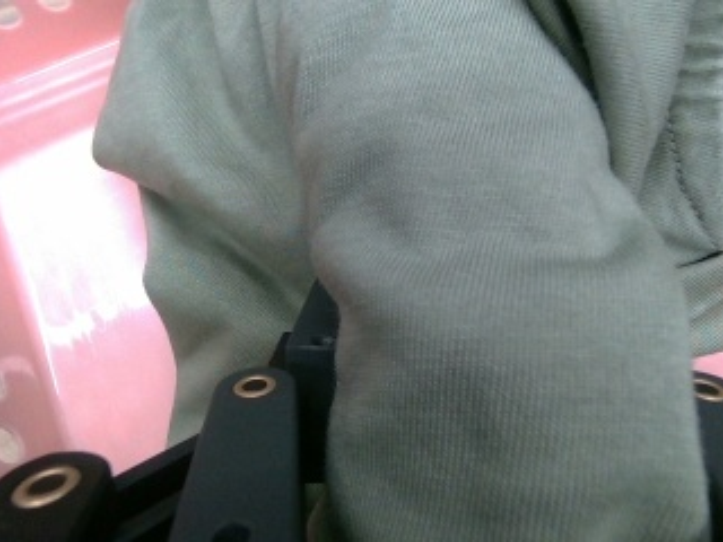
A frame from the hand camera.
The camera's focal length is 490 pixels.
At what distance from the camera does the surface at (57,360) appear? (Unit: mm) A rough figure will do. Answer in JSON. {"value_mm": 140}
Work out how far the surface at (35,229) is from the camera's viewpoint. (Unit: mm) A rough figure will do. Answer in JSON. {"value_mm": 152}
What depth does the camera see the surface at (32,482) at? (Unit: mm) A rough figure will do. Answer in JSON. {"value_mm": 66}
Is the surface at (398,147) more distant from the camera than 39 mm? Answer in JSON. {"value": true}
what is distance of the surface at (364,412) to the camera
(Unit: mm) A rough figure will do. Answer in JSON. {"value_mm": 67}
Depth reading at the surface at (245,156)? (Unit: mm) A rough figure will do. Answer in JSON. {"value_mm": 111}
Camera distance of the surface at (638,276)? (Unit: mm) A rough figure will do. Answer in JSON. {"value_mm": 61}
